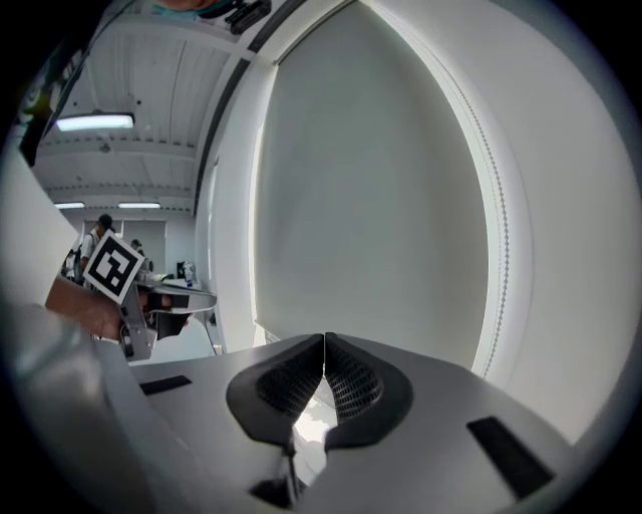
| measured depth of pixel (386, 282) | 26.6cm |
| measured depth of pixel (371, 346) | 7.8cm |
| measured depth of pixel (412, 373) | 5.0cm |
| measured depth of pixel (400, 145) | 22.7cm |
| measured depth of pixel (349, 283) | 32.5cm |
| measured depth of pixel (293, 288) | 47.6cm |
